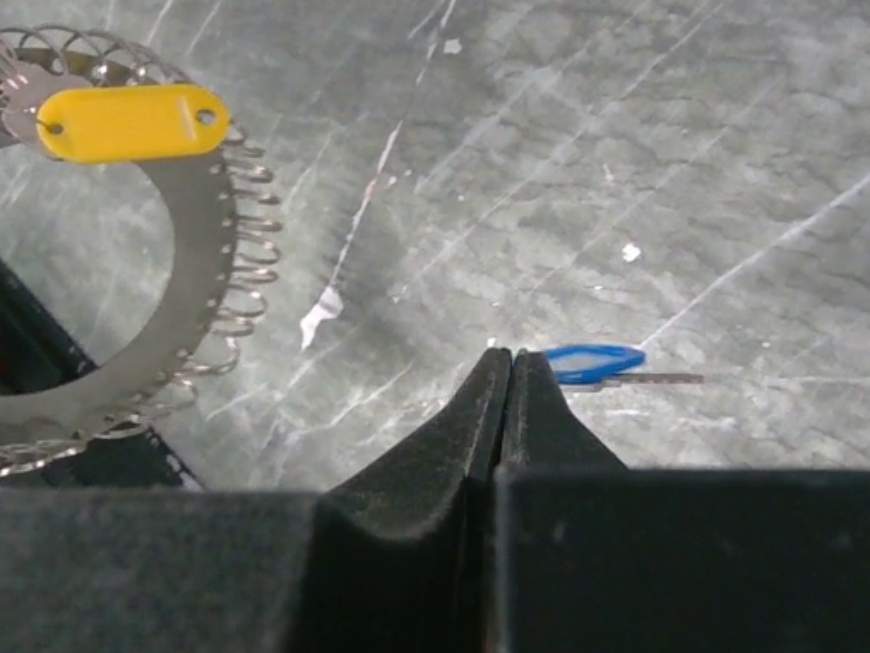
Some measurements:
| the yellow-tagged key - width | 0.8 inches |
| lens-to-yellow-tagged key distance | 8.1 inches |
